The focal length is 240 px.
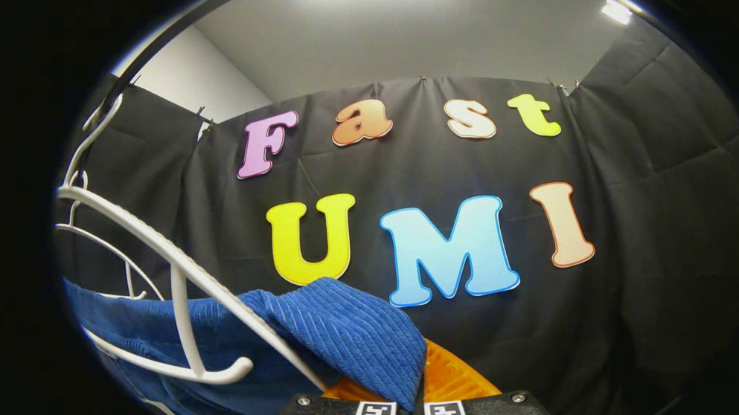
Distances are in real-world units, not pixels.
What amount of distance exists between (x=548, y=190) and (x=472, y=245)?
31.2 cm

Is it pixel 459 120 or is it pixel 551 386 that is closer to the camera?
pixel 551 386

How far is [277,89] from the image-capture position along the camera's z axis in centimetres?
218.8

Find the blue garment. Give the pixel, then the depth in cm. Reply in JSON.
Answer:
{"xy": [349, 335], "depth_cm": 10.6}

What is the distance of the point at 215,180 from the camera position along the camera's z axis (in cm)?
80.9

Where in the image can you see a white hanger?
[178, 283]

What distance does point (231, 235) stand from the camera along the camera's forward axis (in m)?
0.71

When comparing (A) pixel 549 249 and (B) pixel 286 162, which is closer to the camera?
(A) pixel 549 249

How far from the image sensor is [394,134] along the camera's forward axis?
29.44 inches

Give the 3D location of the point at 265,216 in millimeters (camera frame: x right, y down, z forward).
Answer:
(-349, 24, 739)

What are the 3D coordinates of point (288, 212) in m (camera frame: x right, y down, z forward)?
(-0.257, 0.013, 0.719)

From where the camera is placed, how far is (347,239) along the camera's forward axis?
0.65 meters

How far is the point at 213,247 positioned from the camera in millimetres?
680

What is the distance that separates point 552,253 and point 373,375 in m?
0.63

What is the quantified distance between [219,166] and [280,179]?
1.130 ft

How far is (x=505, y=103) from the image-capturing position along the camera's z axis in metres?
0.71

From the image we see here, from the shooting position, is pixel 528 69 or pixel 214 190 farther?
pixel 528 69

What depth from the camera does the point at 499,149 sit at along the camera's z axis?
64.3cm

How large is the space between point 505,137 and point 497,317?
0.62 metres
